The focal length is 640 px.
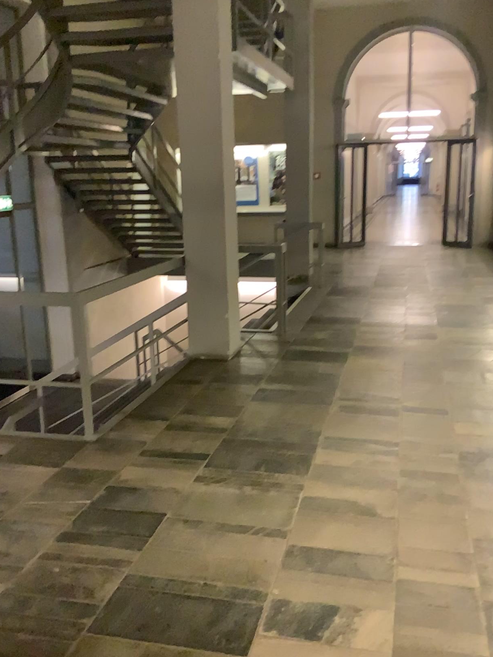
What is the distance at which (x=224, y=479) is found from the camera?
3.36 m

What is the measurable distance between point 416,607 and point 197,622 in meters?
0.79

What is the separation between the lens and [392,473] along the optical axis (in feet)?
11.1

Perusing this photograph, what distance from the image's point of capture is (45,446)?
380 cm

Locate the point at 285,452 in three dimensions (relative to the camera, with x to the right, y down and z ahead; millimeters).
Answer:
(225, 711, 3674)

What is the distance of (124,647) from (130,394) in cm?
258

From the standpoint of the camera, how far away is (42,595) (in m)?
2.43

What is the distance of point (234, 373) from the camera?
16.2ft

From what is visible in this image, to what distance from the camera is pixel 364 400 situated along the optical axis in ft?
14.4

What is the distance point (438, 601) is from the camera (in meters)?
2.35

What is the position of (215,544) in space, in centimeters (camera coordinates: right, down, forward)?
(-13, 92, 275)

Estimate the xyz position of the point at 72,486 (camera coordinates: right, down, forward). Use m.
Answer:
(-0.89, 0.81, 3.33)

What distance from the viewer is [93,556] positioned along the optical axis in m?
2.68

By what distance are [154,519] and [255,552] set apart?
548mm

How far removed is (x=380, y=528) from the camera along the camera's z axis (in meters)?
2.85

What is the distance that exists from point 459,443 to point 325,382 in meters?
1.23
